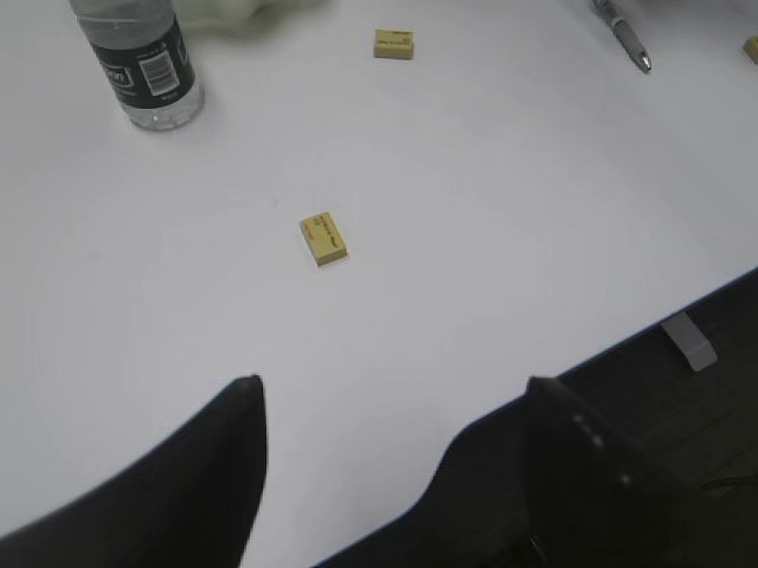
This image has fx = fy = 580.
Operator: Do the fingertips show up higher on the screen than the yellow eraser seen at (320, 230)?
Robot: No.
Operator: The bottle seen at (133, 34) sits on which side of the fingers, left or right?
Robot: I'd say left.
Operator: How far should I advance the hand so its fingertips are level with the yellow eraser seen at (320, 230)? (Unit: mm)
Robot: Roughly 266 millimeters.
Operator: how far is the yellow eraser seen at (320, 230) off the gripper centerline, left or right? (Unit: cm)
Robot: It's 4.3 centimeters left.
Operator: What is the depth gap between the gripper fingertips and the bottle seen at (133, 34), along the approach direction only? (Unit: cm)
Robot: 29.5 centimeters along the approach axis.
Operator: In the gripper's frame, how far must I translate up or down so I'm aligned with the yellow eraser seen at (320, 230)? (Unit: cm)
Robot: The gripper should go 4.5 centimeters down.
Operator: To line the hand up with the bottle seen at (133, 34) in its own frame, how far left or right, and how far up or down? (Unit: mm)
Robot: You'd move 159 millimeters left and 74 millimeters up.
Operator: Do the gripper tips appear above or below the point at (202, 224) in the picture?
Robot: The gripper tips appear below the point at (202, 224) in the picture.
